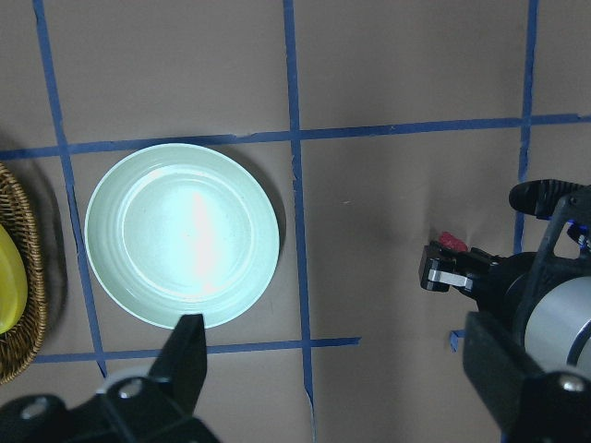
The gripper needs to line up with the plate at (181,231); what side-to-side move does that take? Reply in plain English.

Seen from the wrist camera, the plate at (181,231) is offset from the fingertips by 15 cm to the left.

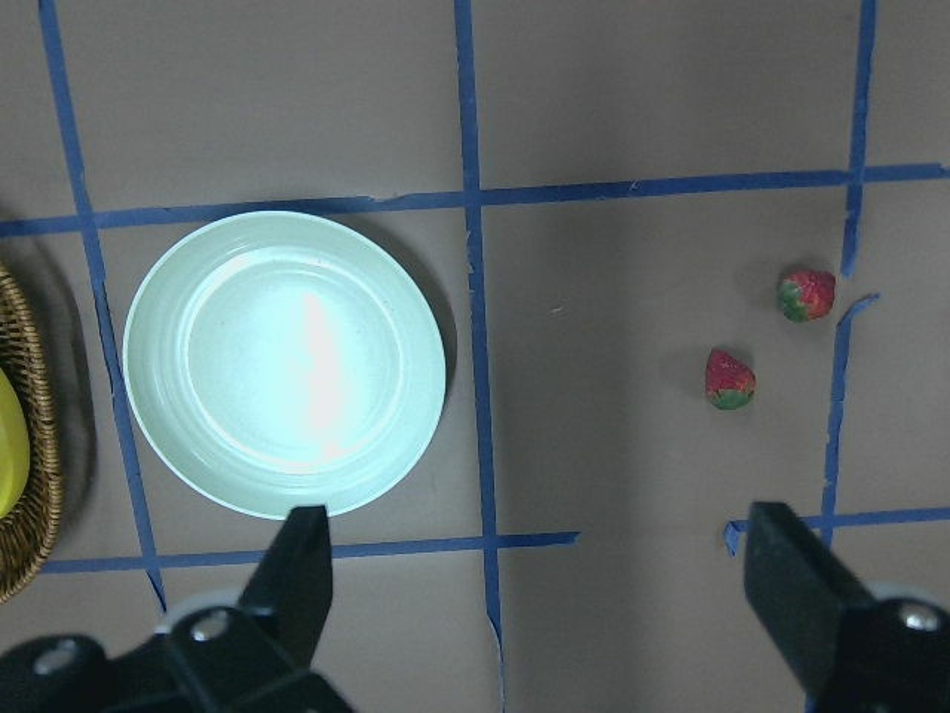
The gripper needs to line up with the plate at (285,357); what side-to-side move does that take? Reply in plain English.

Seen from the wrist camera, the plate at (285,357) is offset from the fingertips by 15 cm to the left.

